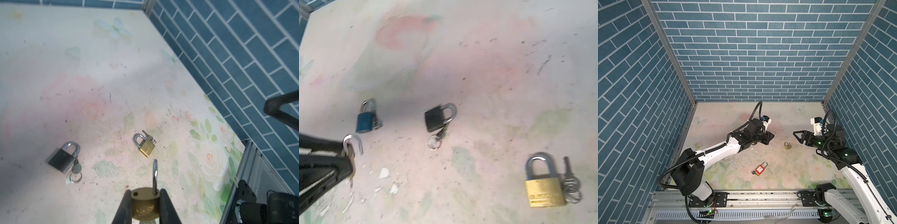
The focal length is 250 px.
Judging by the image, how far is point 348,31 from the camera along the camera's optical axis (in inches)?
24.64

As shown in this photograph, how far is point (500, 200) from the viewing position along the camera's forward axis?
330mm

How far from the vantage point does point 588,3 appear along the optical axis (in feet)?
1.153

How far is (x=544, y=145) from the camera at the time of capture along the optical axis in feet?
1.071

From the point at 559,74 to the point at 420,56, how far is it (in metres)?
0.232

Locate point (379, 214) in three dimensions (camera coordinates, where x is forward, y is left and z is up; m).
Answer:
(0.407, 0.115, -0.156)

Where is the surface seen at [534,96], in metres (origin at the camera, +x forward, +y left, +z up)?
(0.348, -0.105, 0.020)

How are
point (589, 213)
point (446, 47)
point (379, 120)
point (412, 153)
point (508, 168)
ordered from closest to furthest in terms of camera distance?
point (589, 213) → point (508, 168) → point (412, 153) → point (446, 47) → point (379, 120)

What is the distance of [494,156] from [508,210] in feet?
0.197

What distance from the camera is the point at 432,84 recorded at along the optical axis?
433 millimetres

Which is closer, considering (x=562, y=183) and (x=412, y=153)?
(x=562, y=183)

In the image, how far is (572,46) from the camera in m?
0.344

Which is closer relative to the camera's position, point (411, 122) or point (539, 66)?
point (539, 66)

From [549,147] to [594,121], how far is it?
5.1 centimetres

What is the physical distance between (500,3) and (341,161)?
33.7 centimetres

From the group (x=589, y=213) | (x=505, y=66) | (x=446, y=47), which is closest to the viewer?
(x=589, y=213)

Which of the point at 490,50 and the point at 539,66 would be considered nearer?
the point at 539,66

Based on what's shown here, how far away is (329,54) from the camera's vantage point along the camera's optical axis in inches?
25.34

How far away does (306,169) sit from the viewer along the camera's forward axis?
19.1 centimetres

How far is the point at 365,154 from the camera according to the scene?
463 millimetres

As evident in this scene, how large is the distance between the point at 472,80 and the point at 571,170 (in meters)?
0.168

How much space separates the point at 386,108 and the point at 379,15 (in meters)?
0.241

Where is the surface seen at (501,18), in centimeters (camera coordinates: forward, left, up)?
(40.7, -7.9, 13.6)
